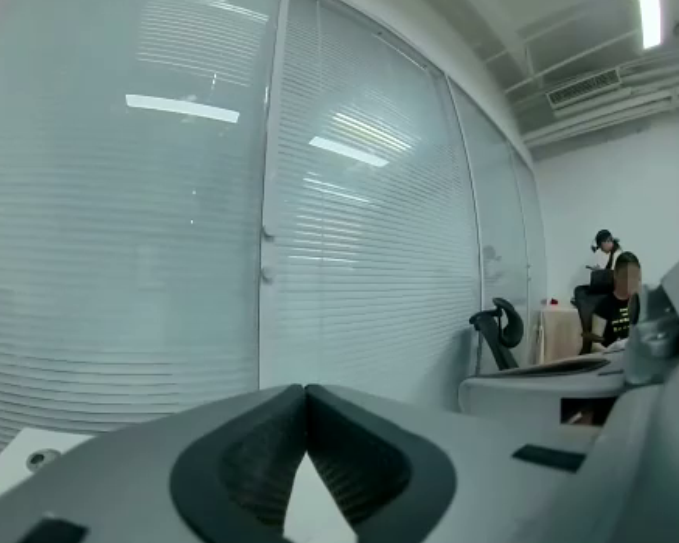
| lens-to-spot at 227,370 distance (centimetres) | 44.4 |
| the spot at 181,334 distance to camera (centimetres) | 39.1 |
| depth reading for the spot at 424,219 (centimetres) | 85.7 |
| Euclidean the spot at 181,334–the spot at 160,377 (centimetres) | 10.2 |
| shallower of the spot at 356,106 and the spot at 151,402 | spot at 151,402 |
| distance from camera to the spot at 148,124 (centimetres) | 34.2 |
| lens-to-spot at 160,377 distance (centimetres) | 36.1 |
